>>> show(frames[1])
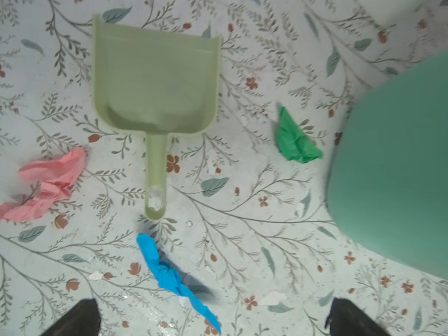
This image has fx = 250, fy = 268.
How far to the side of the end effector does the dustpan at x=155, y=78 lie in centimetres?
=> 6 centimeters left
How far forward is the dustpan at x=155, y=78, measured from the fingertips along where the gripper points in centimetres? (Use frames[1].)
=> roughly 22 centimeters
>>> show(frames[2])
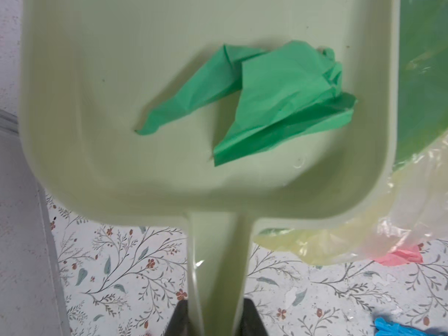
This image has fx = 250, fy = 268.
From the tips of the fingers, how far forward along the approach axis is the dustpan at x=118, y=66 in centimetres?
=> roughly 5 centimeters
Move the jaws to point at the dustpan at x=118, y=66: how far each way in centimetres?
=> 4 centimeters left, 8 centimeters up
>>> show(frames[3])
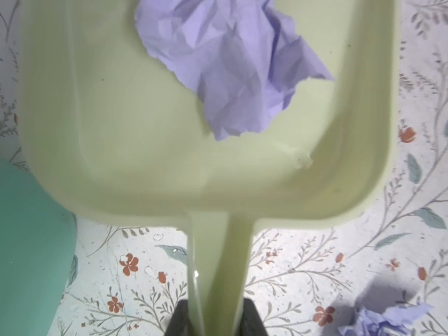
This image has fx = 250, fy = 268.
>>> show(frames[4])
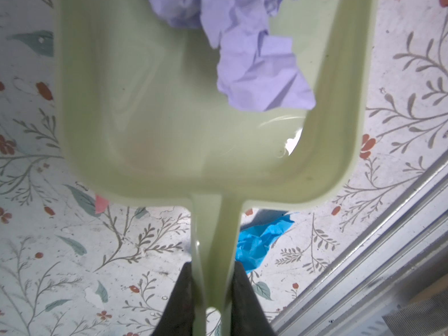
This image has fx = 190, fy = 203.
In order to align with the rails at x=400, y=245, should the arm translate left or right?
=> right
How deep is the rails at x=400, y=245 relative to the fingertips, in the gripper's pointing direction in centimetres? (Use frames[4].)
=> roughly 6 centimeters
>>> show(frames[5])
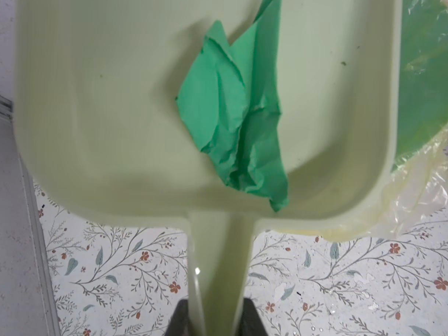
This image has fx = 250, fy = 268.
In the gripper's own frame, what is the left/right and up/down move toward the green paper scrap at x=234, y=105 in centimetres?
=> 1 centimeter right, 6 centimeters up
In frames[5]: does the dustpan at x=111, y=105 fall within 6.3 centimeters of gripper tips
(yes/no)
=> no
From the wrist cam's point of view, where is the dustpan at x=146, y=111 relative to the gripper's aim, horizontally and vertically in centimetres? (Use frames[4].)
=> 3 centimeters left, 7 centimeters up
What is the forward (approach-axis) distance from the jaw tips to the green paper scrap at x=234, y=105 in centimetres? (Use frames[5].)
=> roughly 4 centimeters
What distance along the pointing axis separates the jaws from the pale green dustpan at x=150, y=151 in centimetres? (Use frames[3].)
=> roughly 3 centimeters
